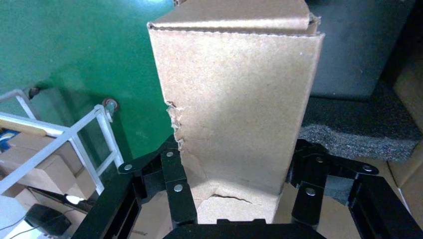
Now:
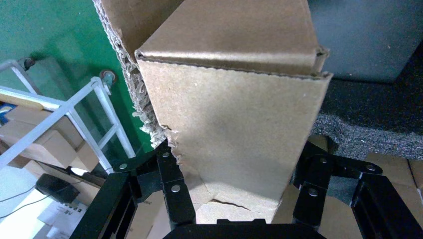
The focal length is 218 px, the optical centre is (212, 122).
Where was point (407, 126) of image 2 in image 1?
[381, 132]
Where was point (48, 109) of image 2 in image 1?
[51, 135]
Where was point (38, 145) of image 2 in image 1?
[39, 170]
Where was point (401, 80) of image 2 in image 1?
[374, 97]
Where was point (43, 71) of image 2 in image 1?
[46, 100]
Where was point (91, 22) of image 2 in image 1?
[98, 55]
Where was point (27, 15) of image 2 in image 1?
[39, 49]
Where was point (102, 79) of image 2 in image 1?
[105, 107]
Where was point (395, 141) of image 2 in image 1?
[374, 145]
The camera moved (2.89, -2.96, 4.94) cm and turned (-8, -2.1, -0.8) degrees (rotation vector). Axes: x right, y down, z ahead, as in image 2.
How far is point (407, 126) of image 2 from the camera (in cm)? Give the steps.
Same point in image 1: (381, 132)
Lens distortion: small
Corrected for the turn = (381, 132) rotated by (8, 2.1, 0.8) degrees = (395, 104)
Disparity in y = 104 - 126 = -22 px
Pixels from centre = 104 - 122 = -18 px
Depth = (focal length · move down - pixels from centre · move ahead) / disparity = (218 · (-2.96) - (-18) · 4.94) / (-22) = (-645.28 - (-88.92)) / (-22) = -556.36 / (-22) = 25.3 cm
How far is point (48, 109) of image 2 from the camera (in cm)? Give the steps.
Same point in image 1: (51, 135)
Lens distortion: small
Corrected for the turn = (51, 135) rotated by (8, 2.1, 0.8) degrees = (63, 102)
Disparity in x = 63 - 48 = 15 px
Pixels from centre = 63 - 212 = -149 px
Depth = (focal length · move right - pixels from centre · move ahead) / disparity = (218 · 2.89 - (-149) · 4.94) / 15 = (630.02 - (-736.06)) / 15 = 1366.08 / 15 = 91.1 cm
